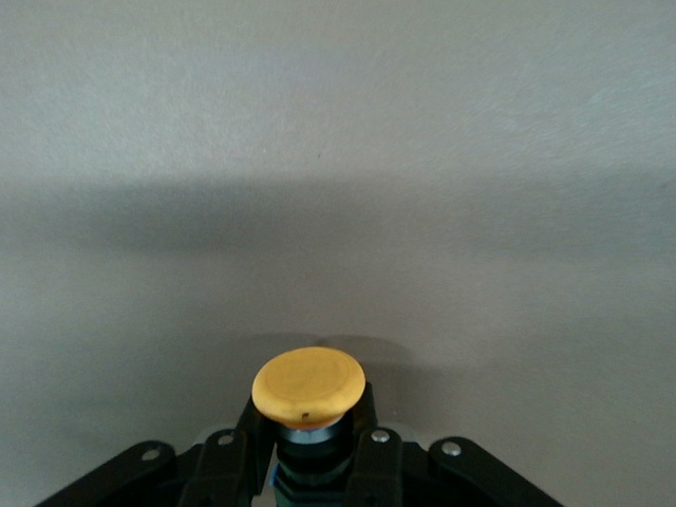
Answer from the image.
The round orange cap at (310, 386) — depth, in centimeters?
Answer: 13.6 cm
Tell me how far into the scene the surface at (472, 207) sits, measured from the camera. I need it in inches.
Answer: 6.0 in
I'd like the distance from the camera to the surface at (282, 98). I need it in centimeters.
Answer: 15.7 cm
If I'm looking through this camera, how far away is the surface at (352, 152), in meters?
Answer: 0.156 m
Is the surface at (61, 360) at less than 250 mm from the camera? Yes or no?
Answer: yes
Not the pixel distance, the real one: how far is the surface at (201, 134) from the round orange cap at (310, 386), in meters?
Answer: 0.107 m
